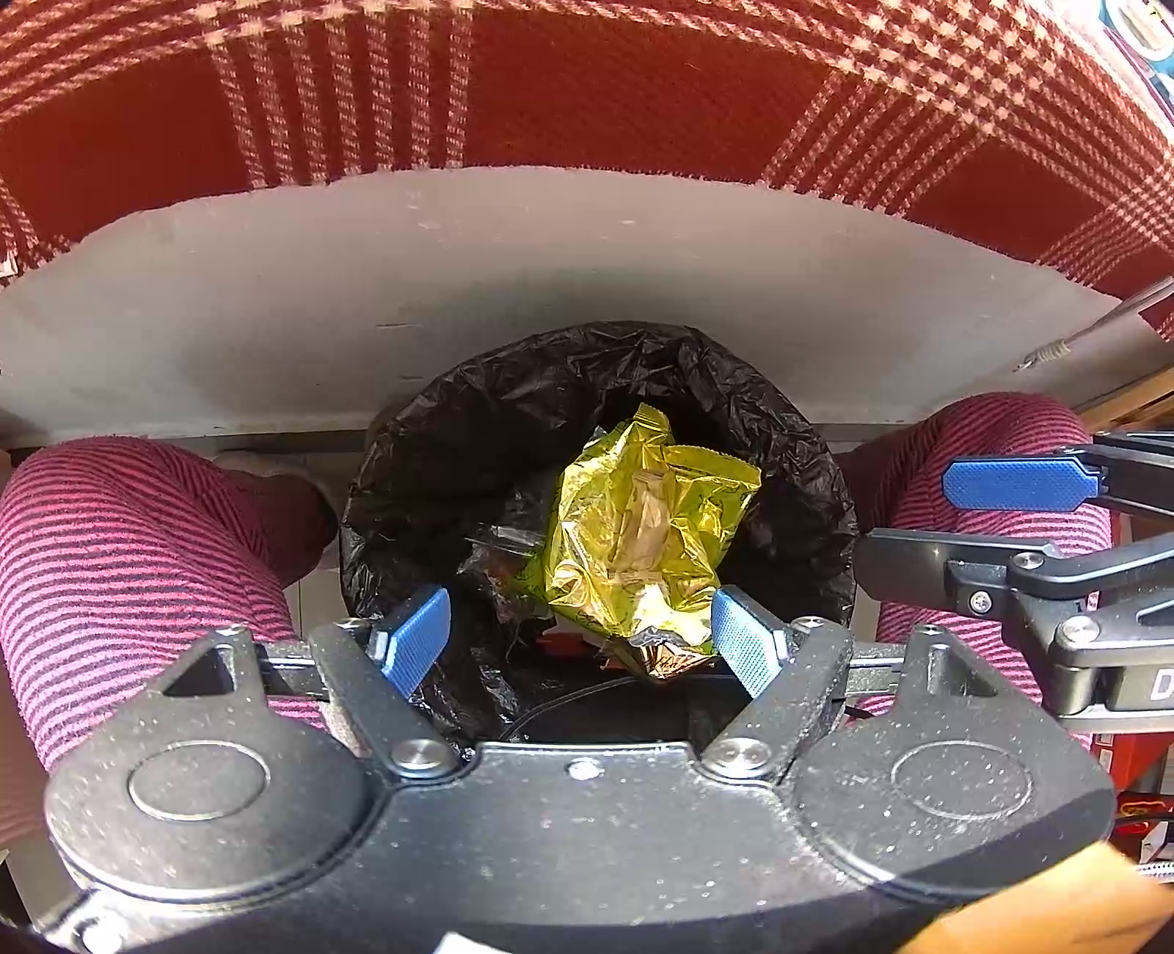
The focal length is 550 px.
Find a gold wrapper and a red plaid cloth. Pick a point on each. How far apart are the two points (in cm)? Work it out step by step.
Gold wrapper: pixel (646, 514), depth ≈ 33.3 cm
Red plaid cloth: pixel (960, 117), depth ≈ 14.9 cm
Offset in the image plane ≈ 20.6 cm
Depth offset = 33.3 − 14.9 = 18.4 cm
Straight-line distance = √(offset in the image plane² + depth offset²) = √(20.6² + 18.4²) = 27.6 cm
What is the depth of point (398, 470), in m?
0.29
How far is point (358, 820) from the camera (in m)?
0.05
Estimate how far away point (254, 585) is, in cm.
22.1
